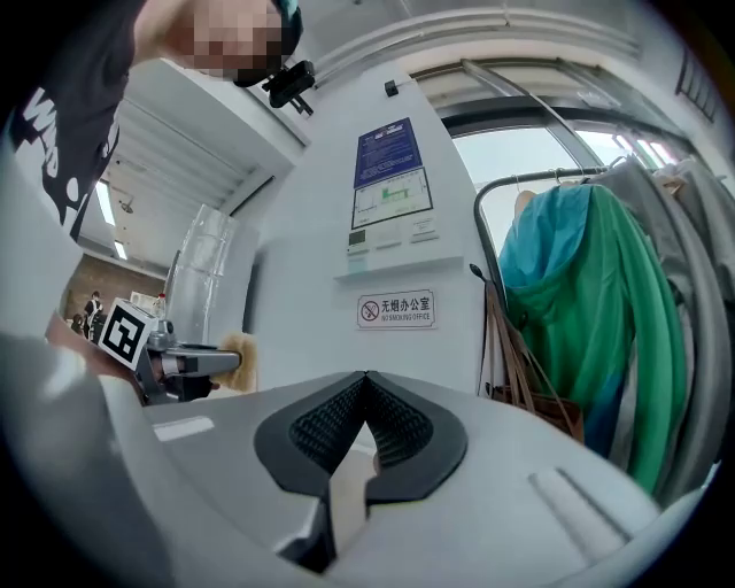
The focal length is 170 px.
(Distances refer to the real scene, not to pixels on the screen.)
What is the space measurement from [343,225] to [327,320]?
1.205 feet

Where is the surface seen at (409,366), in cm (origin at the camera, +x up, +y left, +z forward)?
(-21.9, -11.3, 44.9)

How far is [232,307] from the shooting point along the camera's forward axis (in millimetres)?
714

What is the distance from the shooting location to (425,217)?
0.49 metres

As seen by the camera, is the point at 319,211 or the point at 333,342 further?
the point at 319,211

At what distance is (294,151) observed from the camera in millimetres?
1107

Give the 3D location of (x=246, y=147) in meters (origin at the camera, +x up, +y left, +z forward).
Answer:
(1.024, 0.891, 0.892)

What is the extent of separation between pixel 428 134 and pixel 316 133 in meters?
1.13

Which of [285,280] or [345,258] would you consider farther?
[285,280]

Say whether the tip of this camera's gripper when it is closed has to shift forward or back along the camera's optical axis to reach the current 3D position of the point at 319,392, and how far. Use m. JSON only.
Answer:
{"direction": "back", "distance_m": 0.028}

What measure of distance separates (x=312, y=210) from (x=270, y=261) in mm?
366

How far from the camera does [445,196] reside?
482 millimetres

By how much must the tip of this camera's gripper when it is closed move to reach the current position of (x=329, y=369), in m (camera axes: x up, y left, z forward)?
(-0.230, 0.131, 0.455)

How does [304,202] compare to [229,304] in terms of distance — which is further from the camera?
[304,202]

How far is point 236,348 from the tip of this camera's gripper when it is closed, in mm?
212

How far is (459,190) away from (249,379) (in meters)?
0.68

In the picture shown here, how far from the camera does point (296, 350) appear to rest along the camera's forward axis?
25.52 inches

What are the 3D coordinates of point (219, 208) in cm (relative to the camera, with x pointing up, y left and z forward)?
(102.6, 191.6, 170.5)

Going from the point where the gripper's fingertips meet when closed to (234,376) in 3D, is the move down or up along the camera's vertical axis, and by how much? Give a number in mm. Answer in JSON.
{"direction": "down", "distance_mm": 67}

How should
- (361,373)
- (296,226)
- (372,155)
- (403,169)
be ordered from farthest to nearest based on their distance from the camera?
1. (296,226)
2. (372,155)
3. (403,169)
4. (361,373)

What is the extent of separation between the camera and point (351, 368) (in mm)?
527

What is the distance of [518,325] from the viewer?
320 millimetres

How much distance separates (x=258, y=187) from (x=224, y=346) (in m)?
1.78

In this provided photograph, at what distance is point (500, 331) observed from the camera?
0.950 ft

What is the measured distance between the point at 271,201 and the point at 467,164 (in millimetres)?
1378

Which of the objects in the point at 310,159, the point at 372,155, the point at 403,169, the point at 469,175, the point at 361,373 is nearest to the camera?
the point at 361,373

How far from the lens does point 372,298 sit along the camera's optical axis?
0.56 m
